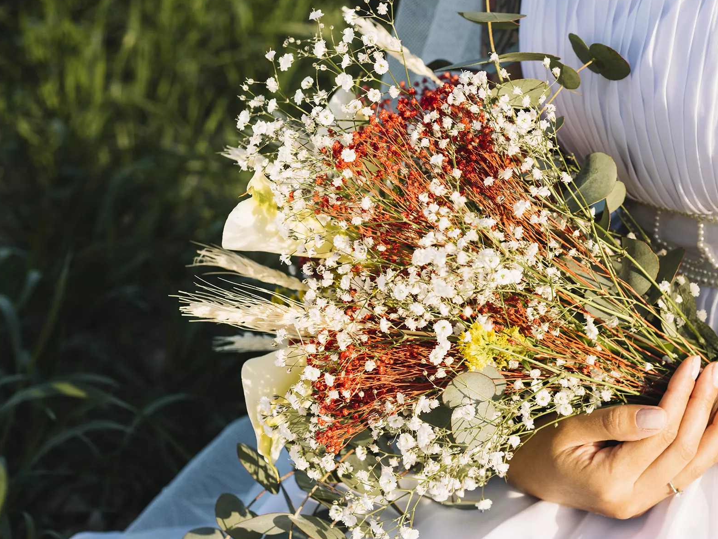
What's the end-to-end length of the round green leaf located at (491, 17) in cm? 4.7 centimeters
How far does the camera sit from the dried floral arrangement located at (429, 280) in cm? 85.1 centimeters
What depth would a depth sensor at the camera report for the round green leaf located at (491, 17) in cm? 93.9 centimeters
